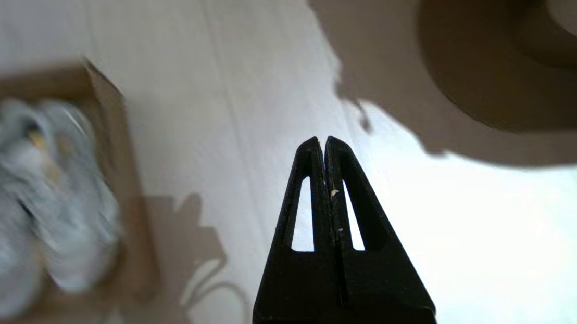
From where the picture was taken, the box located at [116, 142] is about 517 millimeters away.
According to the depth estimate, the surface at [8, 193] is 493 millimeters from the camera.
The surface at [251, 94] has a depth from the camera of 628 millimeters.
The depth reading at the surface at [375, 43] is 664 millimeters.
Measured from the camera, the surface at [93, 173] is 531 millimeters away.
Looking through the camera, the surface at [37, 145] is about 487 millimeters away.
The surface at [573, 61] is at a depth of 674 millimeters.
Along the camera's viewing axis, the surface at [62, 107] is 527 millimeters out.
